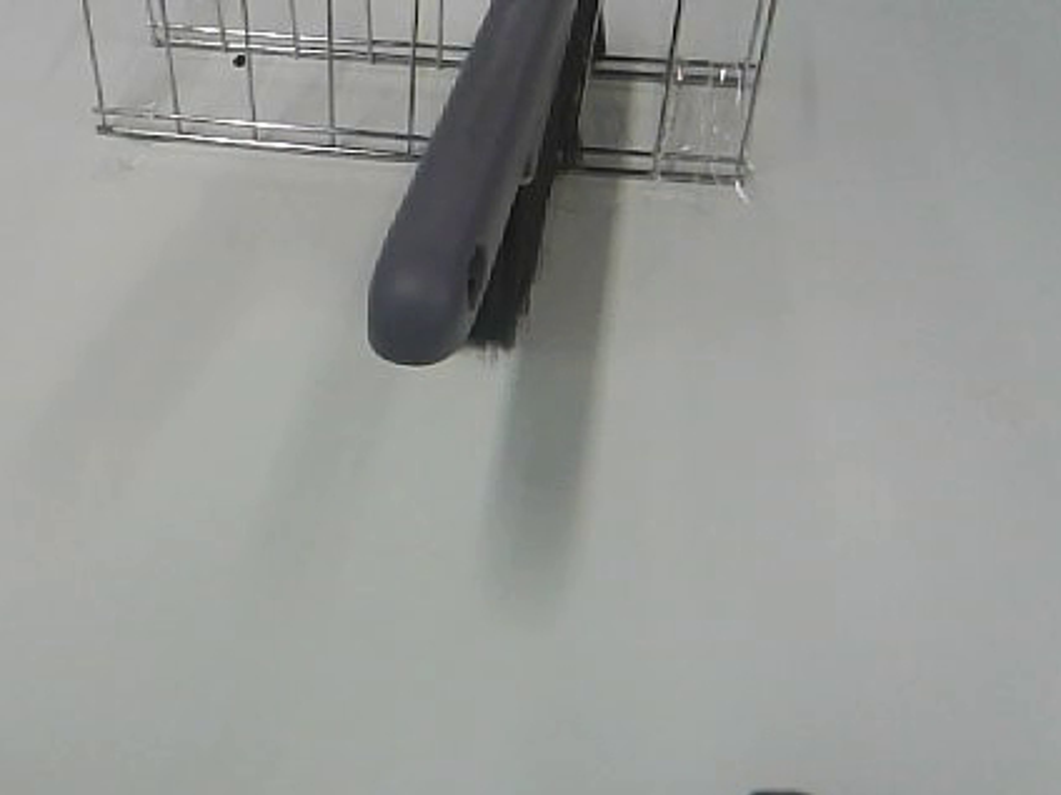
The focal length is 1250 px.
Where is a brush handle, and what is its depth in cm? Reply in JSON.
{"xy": [441, 248], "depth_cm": 32.4}
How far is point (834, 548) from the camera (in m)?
0.42
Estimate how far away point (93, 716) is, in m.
0.39
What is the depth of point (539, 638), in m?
0.40
